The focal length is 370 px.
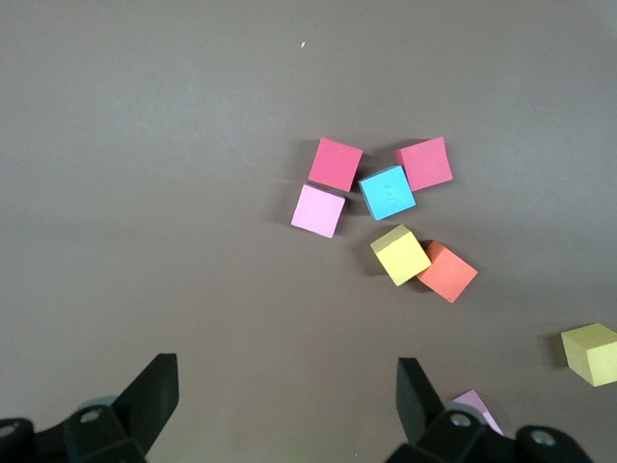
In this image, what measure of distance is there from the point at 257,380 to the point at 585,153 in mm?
634

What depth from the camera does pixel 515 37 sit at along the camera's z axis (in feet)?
1.738

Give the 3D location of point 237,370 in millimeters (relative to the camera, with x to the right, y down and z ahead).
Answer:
(-127, 233, 642)

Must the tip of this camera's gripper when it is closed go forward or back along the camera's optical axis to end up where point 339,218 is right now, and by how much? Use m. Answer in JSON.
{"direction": "forward", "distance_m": 0.422}

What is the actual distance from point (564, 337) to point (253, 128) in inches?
23.65

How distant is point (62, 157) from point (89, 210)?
9.1cm

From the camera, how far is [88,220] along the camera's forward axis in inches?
23.66

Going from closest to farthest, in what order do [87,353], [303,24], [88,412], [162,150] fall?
[88,412]
[303,24]
[162,150]
[87,353]

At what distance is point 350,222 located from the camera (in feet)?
1.931

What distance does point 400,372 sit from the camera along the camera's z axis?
0.146 meters

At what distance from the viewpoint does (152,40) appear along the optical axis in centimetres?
54.7

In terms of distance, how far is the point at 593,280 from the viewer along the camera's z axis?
592 millimetres

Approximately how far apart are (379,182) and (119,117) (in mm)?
407

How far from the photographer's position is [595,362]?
21.73 inches

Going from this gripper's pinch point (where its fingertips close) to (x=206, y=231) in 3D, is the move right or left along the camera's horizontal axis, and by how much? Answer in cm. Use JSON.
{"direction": "left", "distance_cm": 15.7}

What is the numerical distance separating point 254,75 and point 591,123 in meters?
0.504

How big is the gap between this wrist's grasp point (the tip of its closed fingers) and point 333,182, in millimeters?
380

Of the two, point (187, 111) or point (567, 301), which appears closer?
point (187, 111)

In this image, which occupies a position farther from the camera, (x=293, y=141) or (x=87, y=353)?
(x=87, y=353)

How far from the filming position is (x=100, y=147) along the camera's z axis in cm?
57.8

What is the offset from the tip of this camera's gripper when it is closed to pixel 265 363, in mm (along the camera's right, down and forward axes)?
(-68, 156, 473)

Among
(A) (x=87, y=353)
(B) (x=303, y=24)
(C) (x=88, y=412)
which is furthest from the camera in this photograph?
(A) (x=87, y=353)

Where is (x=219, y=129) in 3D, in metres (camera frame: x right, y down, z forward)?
(-0.140, -0.161, 0.568)

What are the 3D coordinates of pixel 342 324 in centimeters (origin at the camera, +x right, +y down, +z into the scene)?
(5.2, 14.7, 62.0)

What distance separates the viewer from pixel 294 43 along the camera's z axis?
54.1 cm

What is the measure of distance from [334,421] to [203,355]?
255mm
